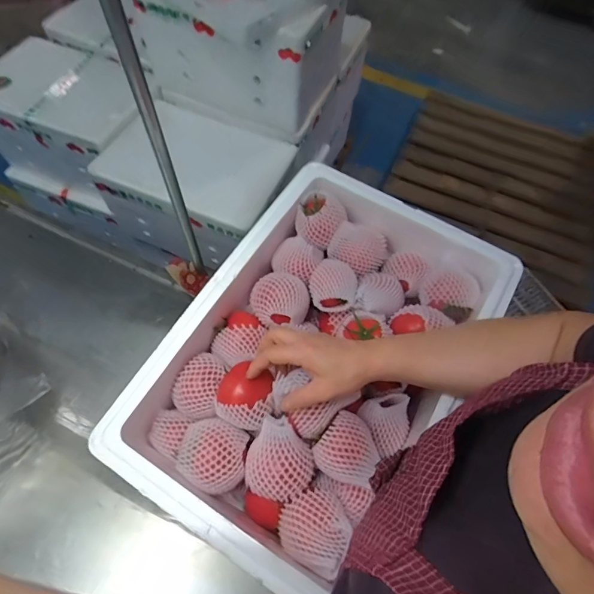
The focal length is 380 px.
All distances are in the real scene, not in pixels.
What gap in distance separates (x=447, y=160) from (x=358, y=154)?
45.7cm

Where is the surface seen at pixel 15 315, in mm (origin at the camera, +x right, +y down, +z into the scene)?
(-562, 38, 756)

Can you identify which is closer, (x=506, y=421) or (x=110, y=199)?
(x=506, y=421)

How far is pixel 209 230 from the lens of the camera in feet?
3.439

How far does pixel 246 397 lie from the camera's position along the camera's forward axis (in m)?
0.465

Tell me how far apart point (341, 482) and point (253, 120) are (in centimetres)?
107.8

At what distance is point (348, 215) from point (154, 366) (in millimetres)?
363

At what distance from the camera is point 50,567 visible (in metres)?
0.580

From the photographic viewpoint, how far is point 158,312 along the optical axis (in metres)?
0.768

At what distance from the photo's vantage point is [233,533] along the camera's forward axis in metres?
0.395

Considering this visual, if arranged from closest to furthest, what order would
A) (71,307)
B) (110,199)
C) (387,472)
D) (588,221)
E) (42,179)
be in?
(387,472), (71,307), (110,199), (42,179), (588,221)

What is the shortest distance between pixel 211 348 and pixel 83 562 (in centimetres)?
41.0

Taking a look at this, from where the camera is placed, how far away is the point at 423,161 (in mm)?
2061

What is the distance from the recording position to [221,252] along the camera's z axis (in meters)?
1.144

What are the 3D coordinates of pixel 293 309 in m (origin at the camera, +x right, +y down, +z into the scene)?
(-0.006, 0.018, 0.535)

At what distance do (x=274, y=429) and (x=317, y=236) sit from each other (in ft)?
0.935

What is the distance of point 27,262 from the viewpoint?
0.812 meters

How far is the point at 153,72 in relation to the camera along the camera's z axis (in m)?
1.171

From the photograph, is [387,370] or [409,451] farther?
[387,370]

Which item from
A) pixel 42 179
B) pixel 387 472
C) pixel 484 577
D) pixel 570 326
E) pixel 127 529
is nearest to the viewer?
pixel 484 577

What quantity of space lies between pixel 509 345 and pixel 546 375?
120 millimetres

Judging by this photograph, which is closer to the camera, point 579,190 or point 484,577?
point 484,577

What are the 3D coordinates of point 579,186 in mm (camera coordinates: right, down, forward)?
(1255, -491, 1682)
